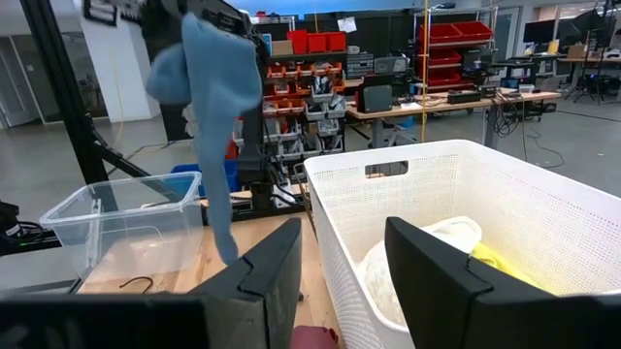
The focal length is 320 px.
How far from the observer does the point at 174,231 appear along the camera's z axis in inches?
22.94

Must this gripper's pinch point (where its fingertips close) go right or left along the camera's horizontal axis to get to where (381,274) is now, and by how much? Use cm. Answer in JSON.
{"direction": "right", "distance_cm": 9.4}

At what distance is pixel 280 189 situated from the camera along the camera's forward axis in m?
0.891

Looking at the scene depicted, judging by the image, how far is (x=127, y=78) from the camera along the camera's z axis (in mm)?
5003

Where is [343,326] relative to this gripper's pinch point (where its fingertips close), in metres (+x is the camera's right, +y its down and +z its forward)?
(0.034, 0.188, 0.322)

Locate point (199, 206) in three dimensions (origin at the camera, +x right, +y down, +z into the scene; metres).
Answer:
(-0.246, 0.066, 0.684)

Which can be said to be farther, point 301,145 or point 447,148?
point 301,145

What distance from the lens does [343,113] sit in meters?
2.484

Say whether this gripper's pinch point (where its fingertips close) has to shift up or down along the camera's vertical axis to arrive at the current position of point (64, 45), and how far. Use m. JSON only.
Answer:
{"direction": "up", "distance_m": 0.285}

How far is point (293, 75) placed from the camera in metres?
2.412

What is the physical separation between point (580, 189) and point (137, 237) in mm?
683

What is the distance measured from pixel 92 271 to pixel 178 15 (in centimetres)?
52.4

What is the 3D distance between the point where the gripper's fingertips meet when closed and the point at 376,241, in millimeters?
506

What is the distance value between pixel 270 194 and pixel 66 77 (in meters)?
0.499

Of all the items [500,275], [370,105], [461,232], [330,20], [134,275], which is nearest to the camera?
[500,275]

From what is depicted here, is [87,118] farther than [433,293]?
Yes

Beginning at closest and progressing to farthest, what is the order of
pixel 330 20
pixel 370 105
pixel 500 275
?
pixel 500 275
pixel 370 105
pixel 330 20

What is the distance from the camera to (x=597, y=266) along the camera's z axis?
1.138ft

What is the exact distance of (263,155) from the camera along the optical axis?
75.6cm

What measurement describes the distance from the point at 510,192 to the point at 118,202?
30.92 inches

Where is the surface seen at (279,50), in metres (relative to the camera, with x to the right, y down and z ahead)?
(-0.244, -0.960, 2.377)

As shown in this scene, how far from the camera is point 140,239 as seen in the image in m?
0.584

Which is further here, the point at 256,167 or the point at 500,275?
the point at 256,167

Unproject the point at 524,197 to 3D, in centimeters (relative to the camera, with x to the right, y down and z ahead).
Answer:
(30.0, 2.9, 43.8)

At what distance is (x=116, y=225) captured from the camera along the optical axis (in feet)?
1.822

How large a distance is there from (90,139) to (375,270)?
649 mm

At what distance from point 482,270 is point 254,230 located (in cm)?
71.7
